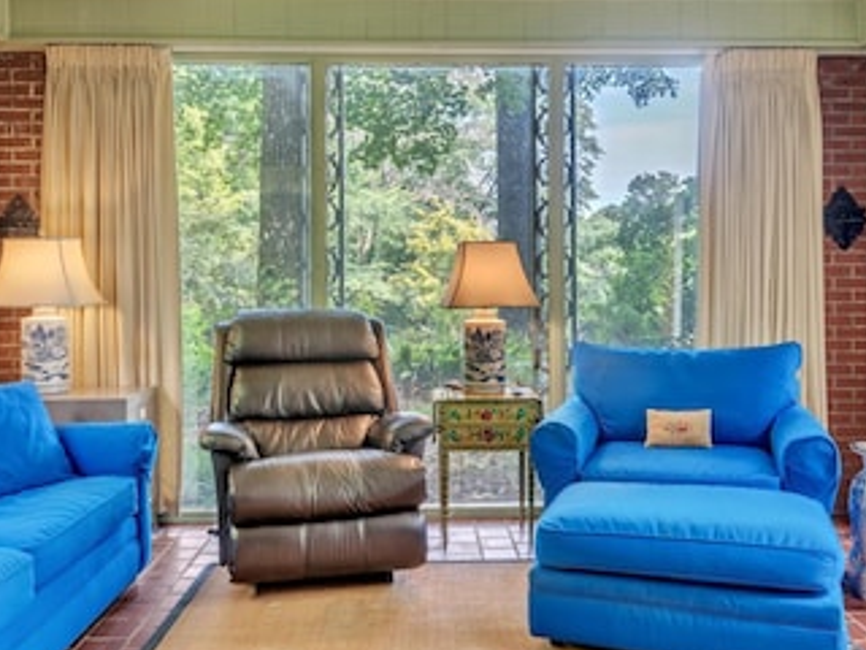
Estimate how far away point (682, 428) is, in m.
3.490
